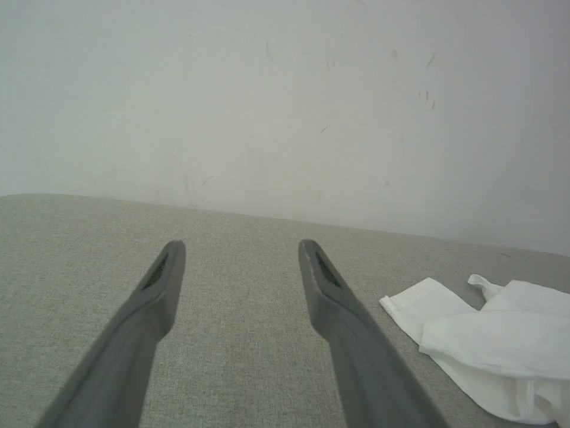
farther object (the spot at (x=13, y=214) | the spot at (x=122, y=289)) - the spot at (x=13, y=214)
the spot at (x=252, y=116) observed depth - 0.50 metres
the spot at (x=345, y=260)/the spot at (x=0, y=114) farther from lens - the spot at (x=0, y=114)
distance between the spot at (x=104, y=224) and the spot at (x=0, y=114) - 0.35 metres
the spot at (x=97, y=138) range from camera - 0.48 metres
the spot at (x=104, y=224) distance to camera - 0.34 metres
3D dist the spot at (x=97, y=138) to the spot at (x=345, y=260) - 0.47 metres
